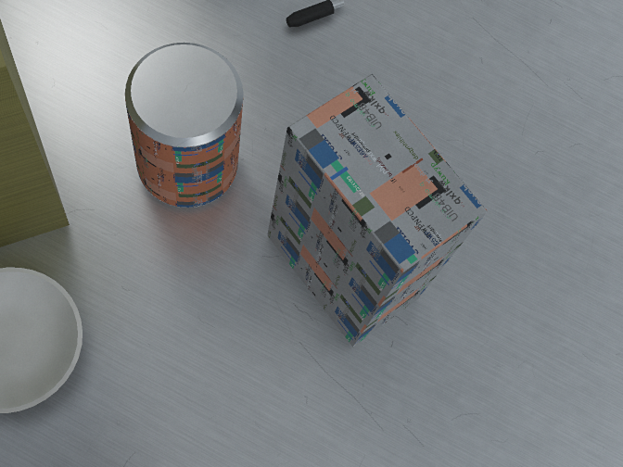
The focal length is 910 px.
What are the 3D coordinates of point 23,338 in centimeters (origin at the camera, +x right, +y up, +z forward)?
(-19.3, -7.1, 61.1)

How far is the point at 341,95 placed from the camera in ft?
1.66

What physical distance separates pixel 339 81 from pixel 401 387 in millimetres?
242

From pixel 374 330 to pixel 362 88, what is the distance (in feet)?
0.64

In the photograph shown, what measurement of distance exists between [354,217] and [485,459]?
230 millimetres

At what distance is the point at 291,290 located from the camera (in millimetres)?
647

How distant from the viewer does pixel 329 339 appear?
638mm

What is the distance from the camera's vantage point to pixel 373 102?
50.6 centimetres

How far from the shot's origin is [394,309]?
1.982 feet

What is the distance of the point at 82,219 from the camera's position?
2.127ft

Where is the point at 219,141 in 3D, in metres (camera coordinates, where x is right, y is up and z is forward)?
(-0.058, 0.058, 0.571)

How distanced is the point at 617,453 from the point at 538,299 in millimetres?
119

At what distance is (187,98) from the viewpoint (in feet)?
1.86

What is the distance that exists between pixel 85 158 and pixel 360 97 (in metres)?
0.25

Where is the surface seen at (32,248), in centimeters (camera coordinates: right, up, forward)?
(-19.5, -1.1, 63.7)

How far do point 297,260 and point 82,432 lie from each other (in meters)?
0.18

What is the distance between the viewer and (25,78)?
0.68m

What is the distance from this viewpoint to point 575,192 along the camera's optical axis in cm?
69.8
